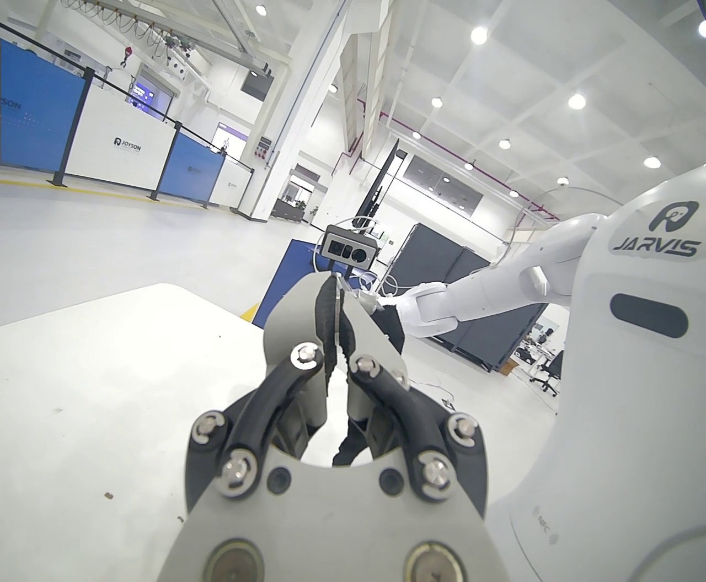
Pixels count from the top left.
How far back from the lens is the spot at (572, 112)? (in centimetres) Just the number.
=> 385
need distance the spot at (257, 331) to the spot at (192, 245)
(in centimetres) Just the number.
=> 267
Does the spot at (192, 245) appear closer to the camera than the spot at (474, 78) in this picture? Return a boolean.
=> true
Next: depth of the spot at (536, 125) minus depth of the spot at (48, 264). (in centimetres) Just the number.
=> 310
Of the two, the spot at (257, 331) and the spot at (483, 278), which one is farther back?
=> spot at (257, 331)
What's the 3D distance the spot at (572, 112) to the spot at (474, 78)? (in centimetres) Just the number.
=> 169
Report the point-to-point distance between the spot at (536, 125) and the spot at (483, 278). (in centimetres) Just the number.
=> 608
